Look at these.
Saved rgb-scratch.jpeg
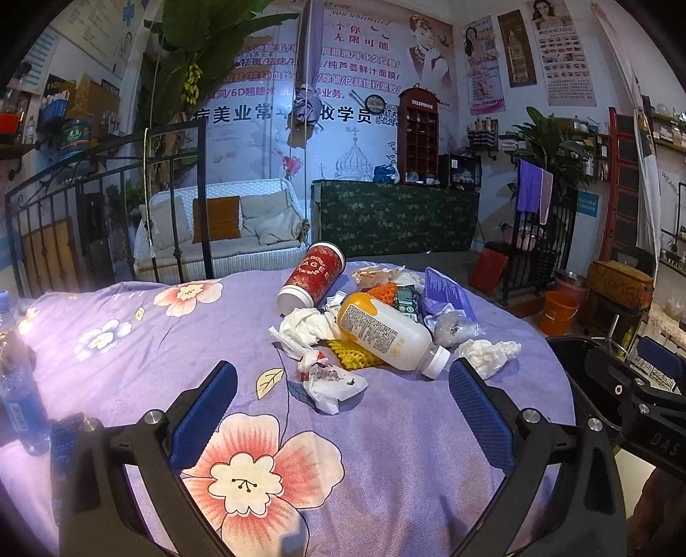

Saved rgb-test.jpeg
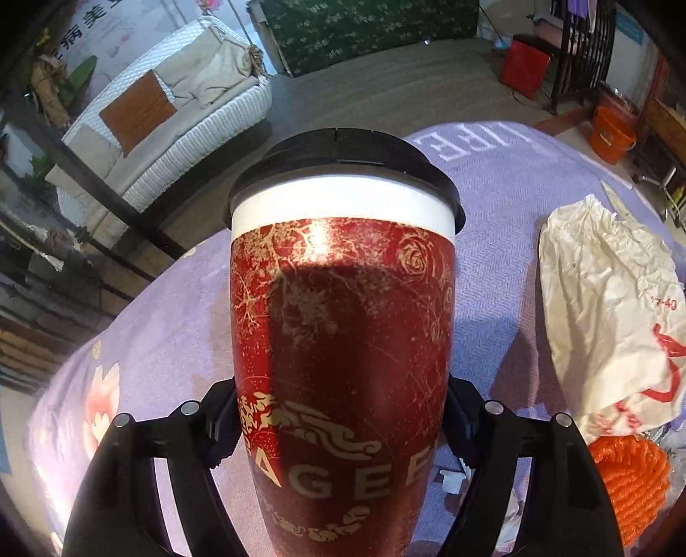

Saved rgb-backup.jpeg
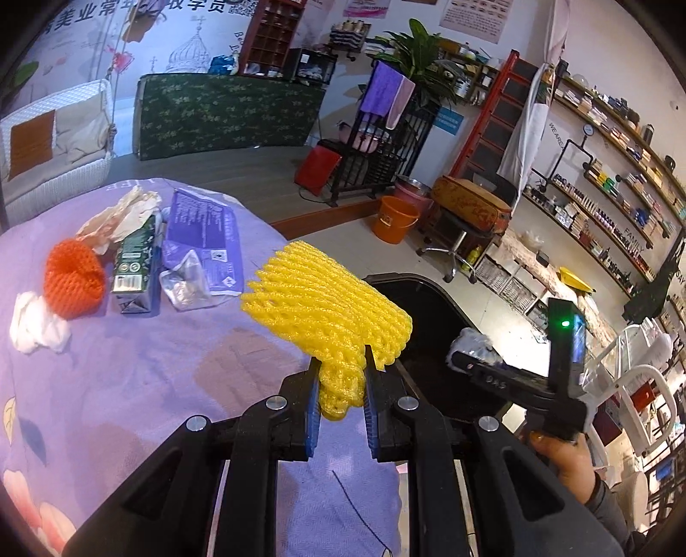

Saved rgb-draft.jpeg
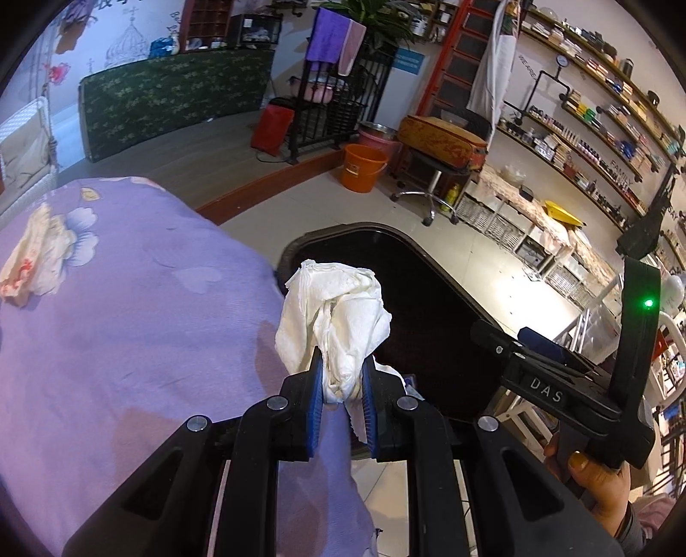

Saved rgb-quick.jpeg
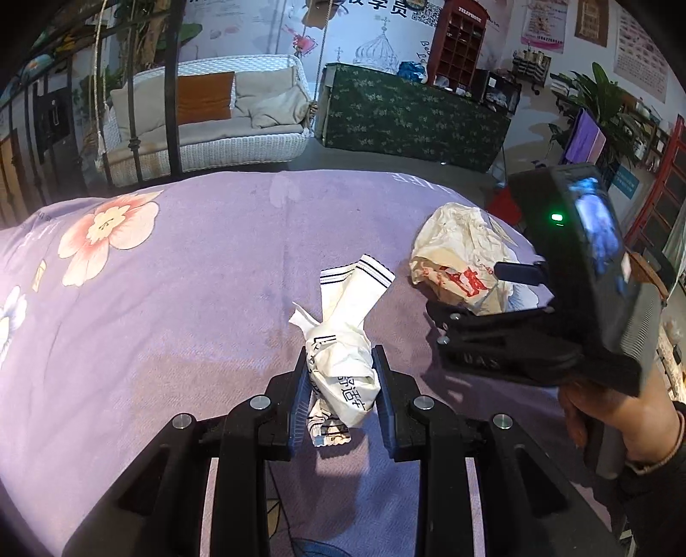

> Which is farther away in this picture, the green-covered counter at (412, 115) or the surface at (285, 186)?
It's the green-covered counter at (412, 115).
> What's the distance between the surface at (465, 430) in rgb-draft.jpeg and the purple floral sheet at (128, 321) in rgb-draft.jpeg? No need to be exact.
About 223 mm.
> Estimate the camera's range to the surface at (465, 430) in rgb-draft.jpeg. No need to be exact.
About 68 mm from the camera.
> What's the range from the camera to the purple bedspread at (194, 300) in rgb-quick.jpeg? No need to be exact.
Roughly 189 mm.
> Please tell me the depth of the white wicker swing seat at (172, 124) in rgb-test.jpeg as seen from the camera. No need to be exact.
Estimated at 763 mm.
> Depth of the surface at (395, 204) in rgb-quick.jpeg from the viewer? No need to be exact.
Approximately 318 mm.
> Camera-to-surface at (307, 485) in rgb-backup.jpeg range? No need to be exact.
145 mm, roughly.
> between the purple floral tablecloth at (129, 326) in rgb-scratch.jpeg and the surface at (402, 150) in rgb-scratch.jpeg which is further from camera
I think the surface at (402, 150) in rgb-scratch.jpeg.
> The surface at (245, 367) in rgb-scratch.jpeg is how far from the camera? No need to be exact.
Maybe 309 mm.
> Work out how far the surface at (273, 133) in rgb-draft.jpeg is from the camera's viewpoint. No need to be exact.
Close to 1410 mm.
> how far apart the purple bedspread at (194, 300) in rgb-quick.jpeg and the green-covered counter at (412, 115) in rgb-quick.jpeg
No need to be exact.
Close to 2324 mm.
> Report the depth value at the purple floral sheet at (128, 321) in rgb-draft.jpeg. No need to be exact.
The depth is 151 mm.
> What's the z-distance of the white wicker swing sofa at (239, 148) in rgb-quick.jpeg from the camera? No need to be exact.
That's 1012 mm.
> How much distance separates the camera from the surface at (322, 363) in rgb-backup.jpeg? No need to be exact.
Estimated at 105 mm.
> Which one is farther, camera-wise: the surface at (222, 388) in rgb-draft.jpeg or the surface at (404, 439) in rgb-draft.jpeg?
The surface at (222, 388) in rgb-draft.jpeg, it's more distant.
